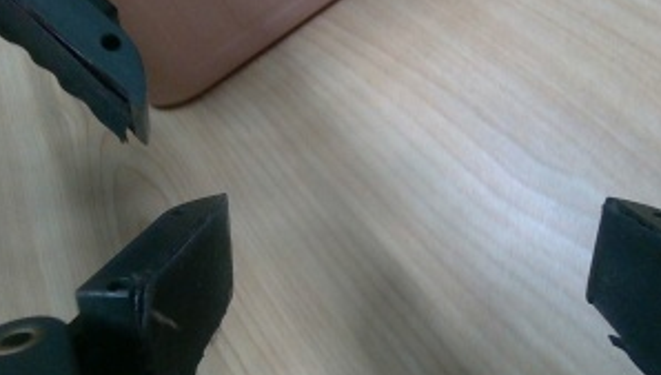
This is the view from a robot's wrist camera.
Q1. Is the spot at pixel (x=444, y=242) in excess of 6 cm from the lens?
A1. yes

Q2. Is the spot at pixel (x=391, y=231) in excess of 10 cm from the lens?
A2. yes

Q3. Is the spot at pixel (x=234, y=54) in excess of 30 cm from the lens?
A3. no

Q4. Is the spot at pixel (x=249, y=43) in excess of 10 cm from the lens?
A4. yes

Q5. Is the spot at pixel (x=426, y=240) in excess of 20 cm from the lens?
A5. no

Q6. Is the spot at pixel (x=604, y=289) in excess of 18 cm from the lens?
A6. no

